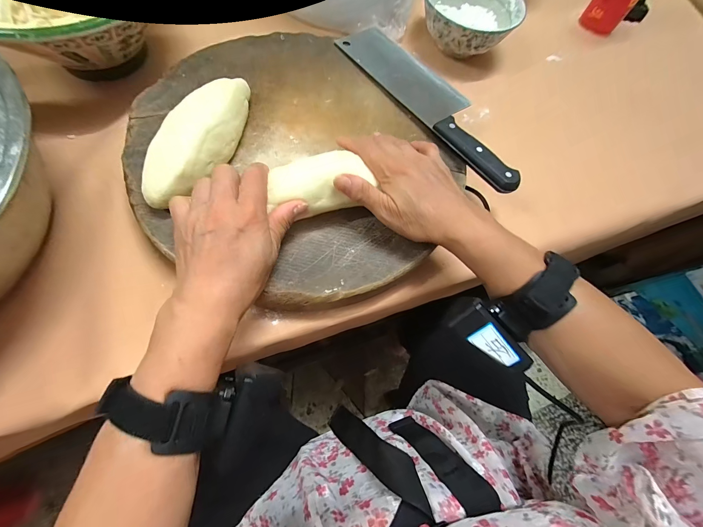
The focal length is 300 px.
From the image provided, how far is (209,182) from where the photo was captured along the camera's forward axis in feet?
0.783

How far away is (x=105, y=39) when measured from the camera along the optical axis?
11.67 inches

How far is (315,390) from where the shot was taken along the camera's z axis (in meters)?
0.925

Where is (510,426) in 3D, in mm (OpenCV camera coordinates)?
(198, 203, 370)

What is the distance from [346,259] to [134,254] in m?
0.216

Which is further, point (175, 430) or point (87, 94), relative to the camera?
point (87, 94)

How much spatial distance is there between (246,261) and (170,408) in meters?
0.103

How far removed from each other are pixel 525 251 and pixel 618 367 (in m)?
0.105

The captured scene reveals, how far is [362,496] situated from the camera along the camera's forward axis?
0.260 metres

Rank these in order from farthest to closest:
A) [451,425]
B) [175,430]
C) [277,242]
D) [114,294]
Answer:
[451,425], [114,294], [277,242], [175,430]

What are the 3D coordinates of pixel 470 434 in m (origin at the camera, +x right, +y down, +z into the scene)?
(0.130, 0.188, 0.325)

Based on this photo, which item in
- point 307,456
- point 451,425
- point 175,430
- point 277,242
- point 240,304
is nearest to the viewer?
point 175,430

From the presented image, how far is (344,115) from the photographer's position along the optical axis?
34.5 cm

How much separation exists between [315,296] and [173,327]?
110 mm

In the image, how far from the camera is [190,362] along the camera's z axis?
0.190 meters

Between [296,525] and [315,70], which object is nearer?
[296,525]

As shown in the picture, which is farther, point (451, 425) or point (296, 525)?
point (451, 425)

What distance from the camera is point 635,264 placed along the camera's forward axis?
803mm

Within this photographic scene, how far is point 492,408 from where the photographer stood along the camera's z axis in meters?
0.373

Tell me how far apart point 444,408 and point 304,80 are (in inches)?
17.10

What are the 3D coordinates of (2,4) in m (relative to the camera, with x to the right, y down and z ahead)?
(-0.340, -0.252, 0.288)

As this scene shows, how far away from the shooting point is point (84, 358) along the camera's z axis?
0.830 ft

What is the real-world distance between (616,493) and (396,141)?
0.323m
